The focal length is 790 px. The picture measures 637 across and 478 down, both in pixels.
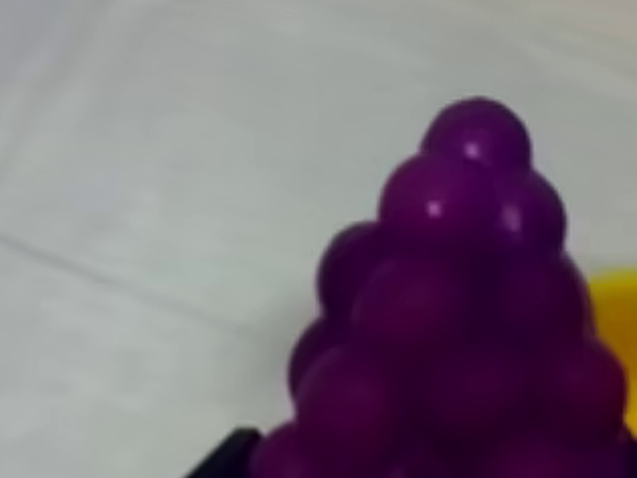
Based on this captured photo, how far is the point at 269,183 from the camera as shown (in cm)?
36.8

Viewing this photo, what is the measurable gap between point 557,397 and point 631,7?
12.41 inches

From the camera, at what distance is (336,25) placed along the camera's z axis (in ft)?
1.284

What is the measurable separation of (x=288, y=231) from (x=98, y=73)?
0.140 m

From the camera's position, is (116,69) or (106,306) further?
(116,69)

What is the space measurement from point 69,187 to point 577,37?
0.266 meters

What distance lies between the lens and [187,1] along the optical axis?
408 mm

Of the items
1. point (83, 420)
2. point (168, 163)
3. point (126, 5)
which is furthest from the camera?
point (126, 5)

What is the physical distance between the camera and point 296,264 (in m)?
0.354

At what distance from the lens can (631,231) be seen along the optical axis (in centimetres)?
33.9

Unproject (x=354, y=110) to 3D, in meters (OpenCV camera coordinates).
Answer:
(0.017, -0.061, 0.375)

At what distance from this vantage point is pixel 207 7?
15.92 inches

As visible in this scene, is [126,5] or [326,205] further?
[126,5]

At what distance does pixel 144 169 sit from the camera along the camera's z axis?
37.9 centimetres

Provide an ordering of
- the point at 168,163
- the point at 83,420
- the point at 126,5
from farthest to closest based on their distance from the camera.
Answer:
1. the point at 126,5
2. the point at 168,163
3. the point at 83,420

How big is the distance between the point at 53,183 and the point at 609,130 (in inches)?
10.86

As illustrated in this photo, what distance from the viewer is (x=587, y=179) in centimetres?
35.0

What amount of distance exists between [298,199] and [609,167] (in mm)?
147

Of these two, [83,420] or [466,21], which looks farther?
[466,21]

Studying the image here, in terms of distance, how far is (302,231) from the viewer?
0.359 meters

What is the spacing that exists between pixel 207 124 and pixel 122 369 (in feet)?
0.405

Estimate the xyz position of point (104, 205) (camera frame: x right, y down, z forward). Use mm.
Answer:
(-106, -17, 376)

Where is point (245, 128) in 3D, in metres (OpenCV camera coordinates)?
(-0.036, -0.053, 0.379)
